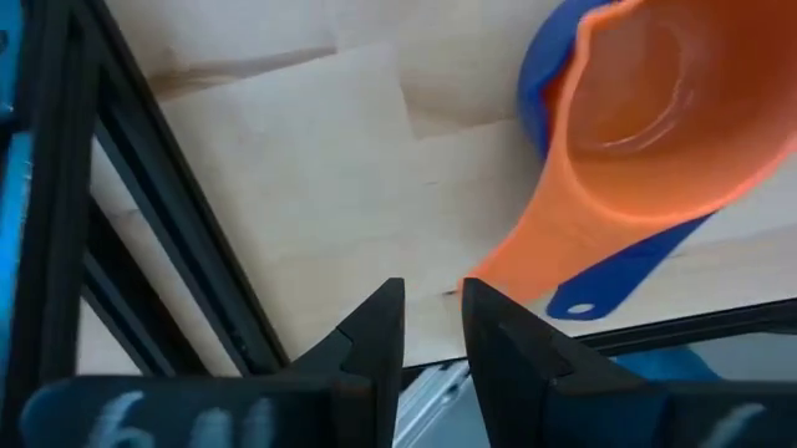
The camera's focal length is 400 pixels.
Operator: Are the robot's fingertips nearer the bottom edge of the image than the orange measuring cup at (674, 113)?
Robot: Yes.
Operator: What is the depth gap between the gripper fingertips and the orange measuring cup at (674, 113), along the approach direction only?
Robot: 7.5 cm from the fingertips.
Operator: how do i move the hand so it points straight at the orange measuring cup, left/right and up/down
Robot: 10.3 cm to the right and 4.3 cm up, roughly.
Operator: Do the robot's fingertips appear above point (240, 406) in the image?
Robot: Yes.
